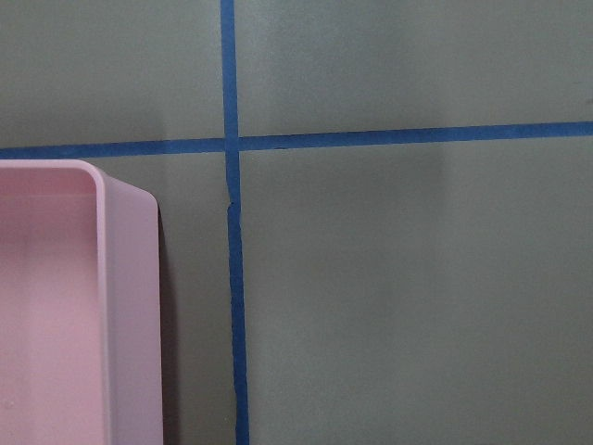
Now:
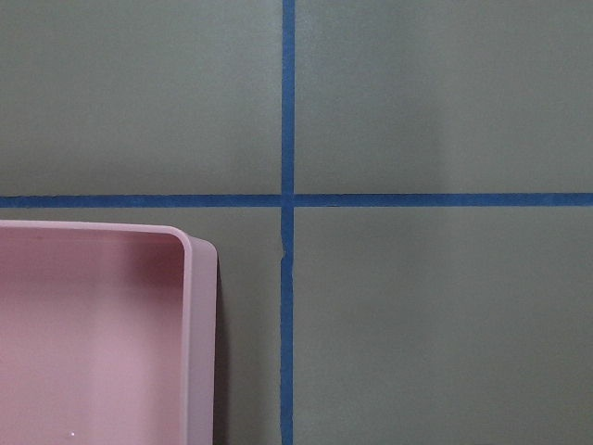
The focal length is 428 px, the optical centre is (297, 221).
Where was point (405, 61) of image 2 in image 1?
out of view
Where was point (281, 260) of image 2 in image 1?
[227, 209]
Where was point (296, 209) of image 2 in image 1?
[241, 153]
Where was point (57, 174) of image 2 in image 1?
out of view
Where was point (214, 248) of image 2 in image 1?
[153, 198]
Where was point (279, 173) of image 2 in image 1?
[221, 115]
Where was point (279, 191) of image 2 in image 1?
[222, 134]
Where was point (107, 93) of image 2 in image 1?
[29, 34]
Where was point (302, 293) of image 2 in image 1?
[252, 243]
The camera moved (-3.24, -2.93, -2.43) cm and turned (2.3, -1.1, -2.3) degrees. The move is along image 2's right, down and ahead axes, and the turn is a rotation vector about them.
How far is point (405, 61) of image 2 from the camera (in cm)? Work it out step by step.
Same point in image 1: out of view, so can't triangulate
Estimated depth ≈ 34.4 cm
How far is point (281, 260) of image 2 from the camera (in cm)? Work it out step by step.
Same point in image 1: (227, 209)
Lens distortion: small
Without the rotation = (227, 209) rotated by (-2.3, 1.1, 2.3) degrees = (236, 224)
Disparity in x = 236 − 281 = -45 px
Pixels from centre = 236 − 297 = -61 px
Depth = (focal length × move right − pixels from centre × move ahead) ÷ disparity = (428 × (-3.24) − (-61) × (-2.43)) ÷ (-45) = (-1386.72 − 148.23) ÷ (-45) = -1534.95 ÷ (-45) = 34.1 cm
